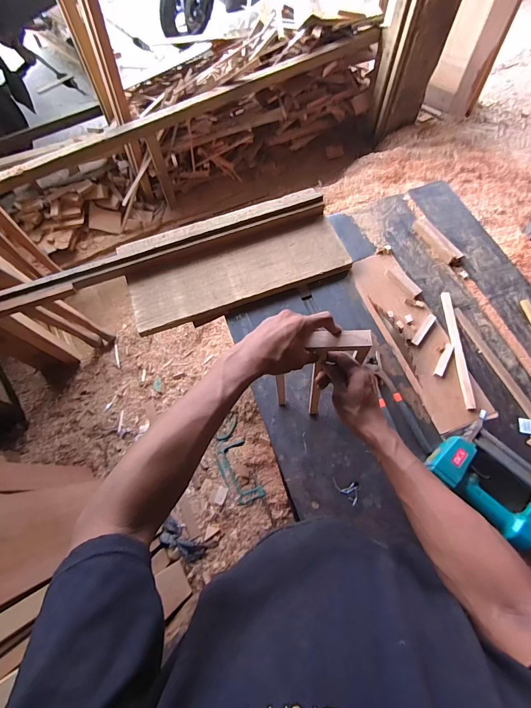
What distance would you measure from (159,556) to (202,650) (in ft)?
3.66

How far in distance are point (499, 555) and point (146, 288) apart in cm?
80.4

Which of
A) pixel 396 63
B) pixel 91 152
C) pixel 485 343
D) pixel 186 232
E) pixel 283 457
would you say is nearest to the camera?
pixel 283 457

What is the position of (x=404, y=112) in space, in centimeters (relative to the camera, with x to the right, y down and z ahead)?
(82.7, -142.9, 210.2)

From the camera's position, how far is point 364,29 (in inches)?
72.12

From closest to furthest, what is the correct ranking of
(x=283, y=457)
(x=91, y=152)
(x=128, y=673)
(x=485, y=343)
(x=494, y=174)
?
(x=128, y=673) → (x=283, y=457) → (x=485, y=343) → (x=91, y=152) → (x=494, y=174)

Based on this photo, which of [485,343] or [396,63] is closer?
[485,343]

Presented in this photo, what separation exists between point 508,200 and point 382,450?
211.2 centimetres

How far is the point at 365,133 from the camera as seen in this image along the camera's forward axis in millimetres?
2174

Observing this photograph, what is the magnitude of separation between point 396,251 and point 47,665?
3.139ft

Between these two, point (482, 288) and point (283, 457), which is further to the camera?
point (482, 288)

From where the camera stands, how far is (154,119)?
5.112 feet

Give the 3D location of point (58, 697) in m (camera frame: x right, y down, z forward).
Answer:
(-0.119, 0.197, 0.203)

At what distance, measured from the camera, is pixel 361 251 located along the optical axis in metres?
0.92

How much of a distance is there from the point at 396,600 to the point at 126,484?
26.4 cm

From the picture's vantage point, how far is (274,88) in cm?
181.7

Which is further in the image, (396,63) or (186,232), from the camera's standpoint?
(396,63)

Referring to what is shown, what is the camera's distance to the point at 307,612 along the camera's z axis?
0.31m

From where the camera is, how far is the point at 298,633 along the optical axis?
0.910 feet

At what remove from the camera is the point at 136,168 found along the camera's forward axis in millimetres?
1809

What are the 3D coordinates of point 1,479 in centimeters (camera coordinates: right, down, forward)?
(-71.1, 33.8, 95.5)

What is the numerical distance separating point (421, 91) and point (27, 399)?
8.808ft

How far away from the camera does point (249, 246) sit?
2.948 ft
